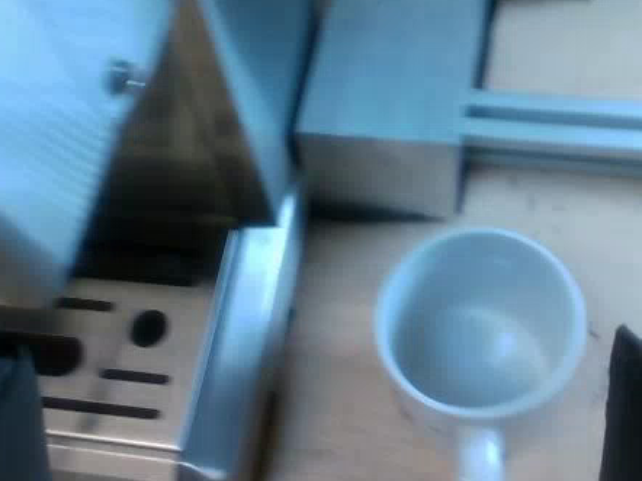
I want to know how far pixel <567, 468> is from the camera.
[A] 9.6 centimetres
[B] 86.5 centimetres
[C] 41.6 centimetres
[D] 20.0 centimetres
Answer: [C] 41.6 centimetres
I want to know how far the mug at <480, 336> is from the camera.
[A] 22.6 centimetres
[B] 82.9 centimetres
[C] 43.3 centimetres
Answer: [C] 43.3 centimetres
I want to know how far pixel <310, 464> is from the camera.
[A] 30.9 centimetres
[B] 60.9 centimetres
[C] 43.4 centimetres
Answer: [C] 43.4 centimetres
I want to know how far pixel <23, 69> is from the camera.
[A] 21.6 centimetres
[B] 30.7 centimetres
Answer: [A] 21.6 centimetres
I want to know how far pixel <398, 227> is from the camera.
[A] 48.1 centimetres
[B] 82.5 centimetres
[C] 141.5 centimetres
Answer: [A] 48.1 centimetres
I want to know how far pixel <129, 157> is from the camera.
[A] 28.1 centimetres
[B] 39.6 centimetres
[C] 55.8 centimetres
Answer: [B] 39.6 centimetres
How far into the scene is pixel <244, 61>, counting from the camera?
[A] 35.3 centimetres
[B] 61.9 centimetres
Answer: [A] 35.3 centimetres
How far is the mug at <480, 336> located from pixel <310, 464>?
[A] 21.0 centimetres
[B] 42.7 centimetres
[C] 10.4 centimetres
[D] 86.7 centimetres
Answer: [C] 10.4 centimetres
